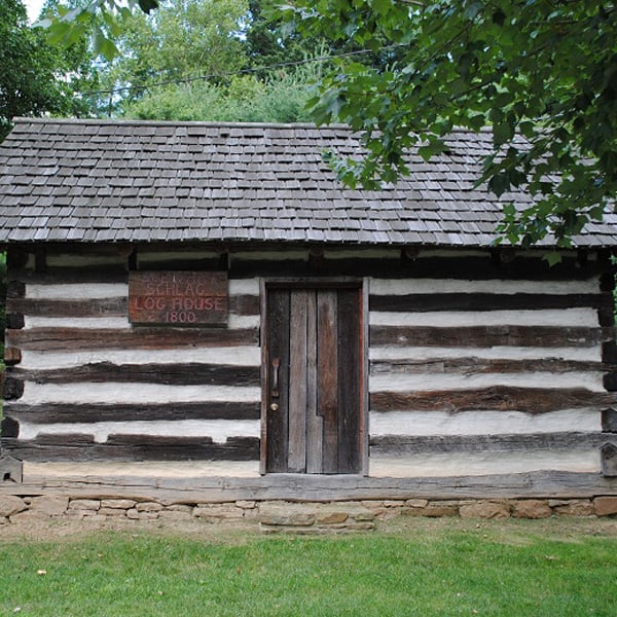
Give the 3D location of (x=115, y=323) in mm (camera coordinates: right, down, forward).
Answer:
(-2053, 159, 6828)

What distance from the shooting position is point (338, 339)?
7.05 m

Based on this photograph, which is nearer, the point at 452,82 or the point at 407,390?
the point at 452,82

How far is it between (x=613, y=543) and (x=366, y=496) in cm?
240

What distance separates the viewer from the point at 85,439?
6727 mm

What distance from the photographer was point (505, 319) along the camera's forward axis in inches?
279

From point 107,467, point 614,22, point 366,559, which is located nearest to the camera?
point 614,22

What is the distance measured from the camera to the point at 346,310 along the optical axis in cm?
710

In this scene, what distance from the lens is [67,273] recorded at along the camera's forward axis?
6.89m

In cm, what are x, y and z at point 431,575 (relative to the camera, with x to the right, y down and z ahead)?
(99, 215, 517)

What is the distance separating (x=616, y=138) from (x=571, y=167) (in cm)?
30

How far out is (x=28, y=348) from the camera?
22.2 ft

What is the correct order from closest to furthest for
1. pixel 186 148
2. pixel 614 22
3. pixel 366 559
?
pixel 614 22 → pixel 366 559 → pixel 186 148

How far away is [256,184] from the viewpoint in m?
7.34

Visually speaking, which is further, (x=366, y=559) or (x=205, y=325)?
(x=205, y=325)

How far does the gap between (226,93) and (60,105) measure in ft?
30.3

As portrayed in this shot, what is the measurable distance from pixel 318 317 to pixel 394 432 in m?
1.48

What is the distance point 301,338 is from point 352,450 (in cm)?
133

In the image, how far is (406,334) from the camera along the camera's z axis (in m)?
6.96

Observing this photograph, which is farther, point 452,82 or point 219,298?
point 219,298

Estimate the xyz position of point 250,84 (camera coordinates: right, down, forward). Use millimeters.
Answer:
(-2011, -7743, 22203)

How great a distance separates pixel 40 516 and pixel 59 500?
9.2 inches

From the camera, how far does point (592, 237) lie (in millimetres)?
6816
